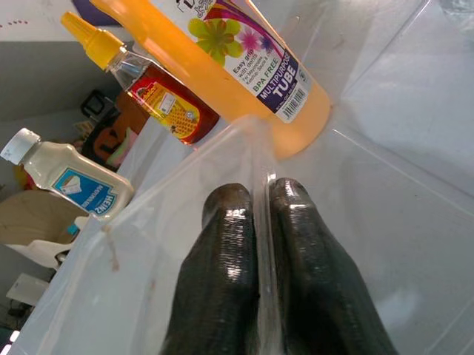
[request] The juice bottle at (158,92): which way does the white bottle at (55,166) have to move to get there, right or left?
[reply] Right
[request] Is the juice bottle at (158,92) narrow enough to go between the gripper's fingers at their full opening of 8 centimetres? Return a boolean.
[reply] True
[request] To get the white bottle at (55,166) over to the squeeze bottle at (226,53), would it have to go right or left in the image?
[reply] Right
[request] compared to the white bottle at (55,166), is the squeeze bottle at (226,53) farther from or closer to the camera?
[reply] Closer
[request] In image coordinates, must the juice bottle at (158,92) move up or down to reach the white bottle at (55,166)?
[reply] Down
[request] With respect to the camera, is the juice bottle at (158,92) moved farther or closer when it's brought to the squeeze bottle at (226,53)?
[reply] Closer
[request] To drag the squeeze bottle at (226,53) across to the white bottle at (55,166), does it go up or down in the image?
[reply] Down
